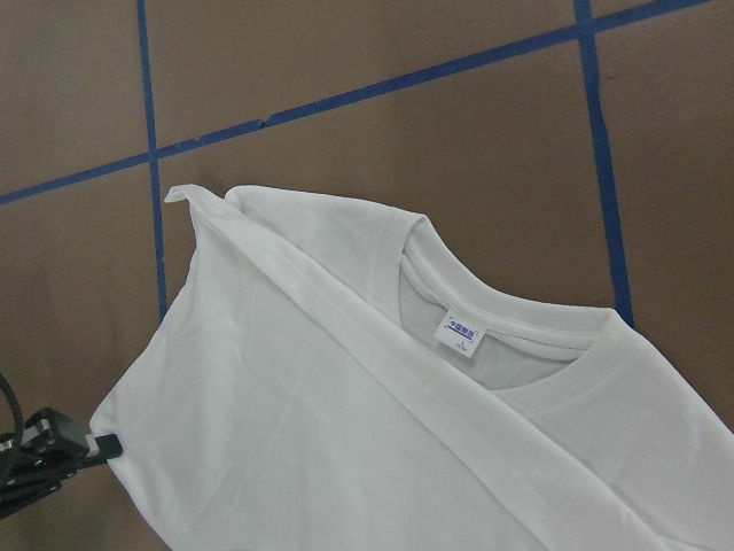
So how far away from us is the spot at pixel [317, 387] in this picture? 0.425 metres
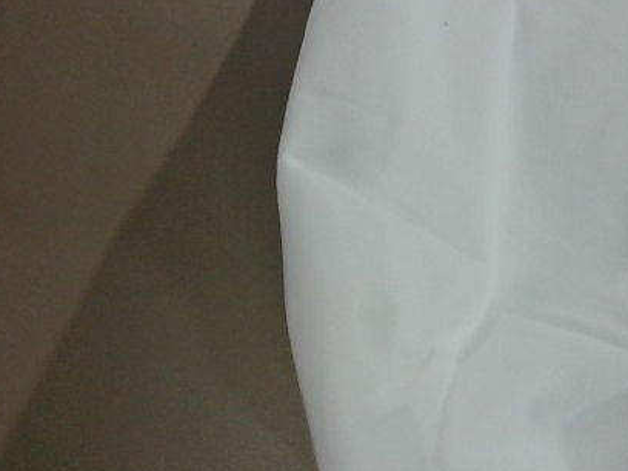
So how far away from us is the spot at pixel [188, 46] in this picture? 0.236 metres
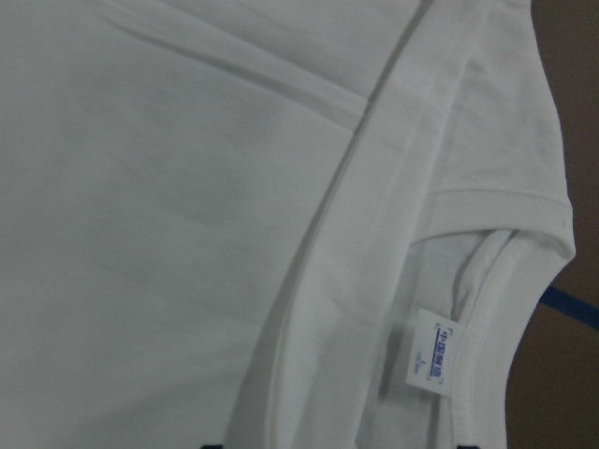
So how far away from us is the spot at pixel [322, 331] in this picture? 0.175 metres
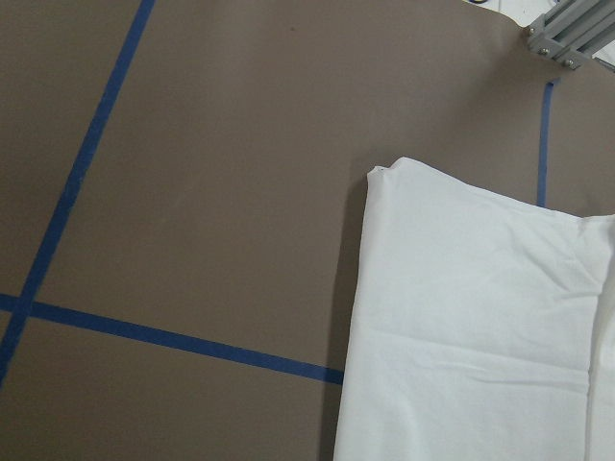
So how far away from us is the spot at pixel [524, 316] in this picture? 0.395 metres
